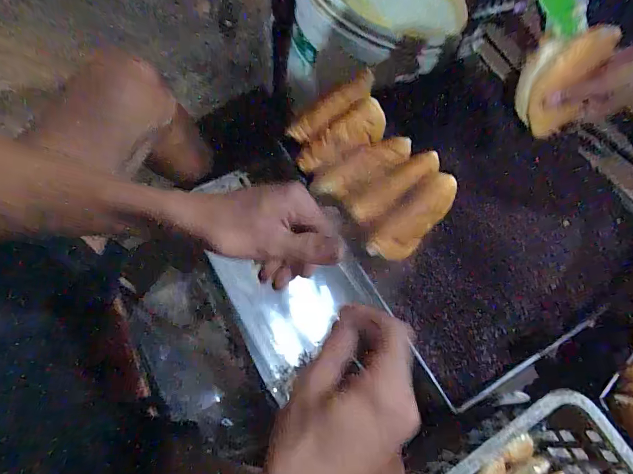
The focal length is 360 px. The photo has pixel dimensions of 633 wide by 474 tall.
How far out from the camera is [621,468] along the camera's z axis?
44.1 cm

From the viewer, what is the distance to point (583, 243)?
1.939 ft

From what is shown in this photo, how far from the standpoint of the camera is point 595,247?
1.930 ft

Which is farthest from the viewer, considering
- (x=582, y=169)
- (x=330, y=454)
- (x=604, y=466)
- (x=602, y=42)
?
(x=582, y=169)

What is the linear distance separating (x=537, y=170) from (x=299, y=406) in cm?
48.9

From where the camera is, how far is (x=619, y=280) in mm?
594

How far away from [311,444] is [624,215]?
24.11 inches

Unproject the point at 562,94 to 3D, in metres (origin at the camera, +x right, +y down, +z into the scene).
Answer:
(0.301, -0.175, 0.444)

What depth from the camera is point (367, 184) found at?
0.480m

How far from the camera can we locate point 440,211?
1.576 feet

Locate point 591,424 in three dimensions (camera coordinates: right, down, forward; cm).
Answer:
(34.3, 23.3, 45.1)

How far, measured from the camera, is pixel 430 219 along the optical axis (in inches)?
19.10

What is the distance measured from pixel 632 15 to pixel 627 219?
30.1cm

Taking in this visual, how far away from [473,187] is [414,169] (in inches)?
3.94

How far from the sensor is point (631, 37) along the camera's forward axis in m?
0.406

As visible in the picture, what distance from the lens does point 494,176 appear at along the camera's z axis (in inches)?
20.03

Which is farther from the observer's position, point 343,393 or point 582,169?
point 582,169

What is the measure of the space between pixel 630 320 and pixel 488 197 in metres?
0.349

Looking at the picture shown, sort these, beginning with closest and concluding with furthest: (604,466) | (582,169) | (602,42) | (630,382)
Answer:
(602,42)
(604,466)
(582,169)
(630,382)

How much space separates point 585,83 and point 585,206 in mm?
206

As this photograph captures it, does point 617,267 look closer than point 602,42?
No

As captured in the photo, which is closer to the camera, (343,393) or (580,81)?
(343,393)

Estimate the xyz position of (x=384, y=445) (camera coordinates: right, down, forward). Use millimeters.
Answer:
(36, 112, 195)
